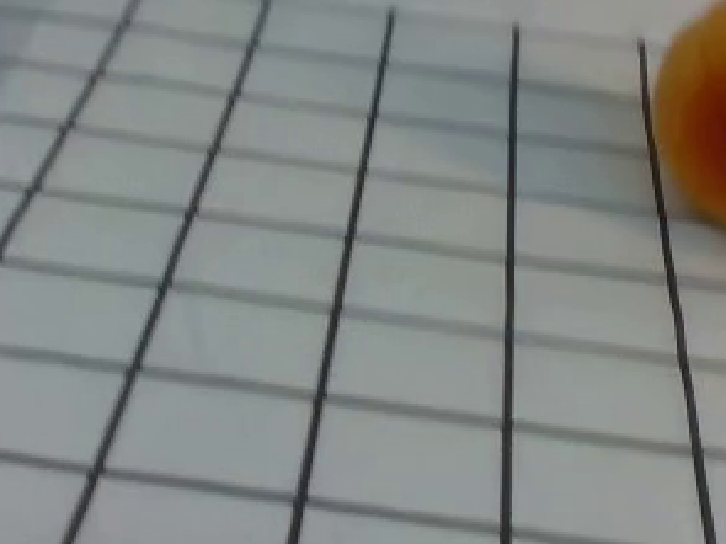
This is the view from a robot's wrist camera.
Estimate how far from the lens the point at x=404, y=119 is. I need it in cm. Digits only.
52.4

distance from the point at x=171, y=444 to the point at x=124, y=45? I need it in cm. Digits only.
21.9

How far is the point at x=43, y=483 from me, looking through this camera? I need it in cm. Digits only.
35.2

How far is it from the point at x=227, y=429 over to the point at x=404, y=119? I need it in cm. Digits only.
18.1

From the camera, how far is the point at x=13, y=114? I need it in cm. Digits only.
49.3

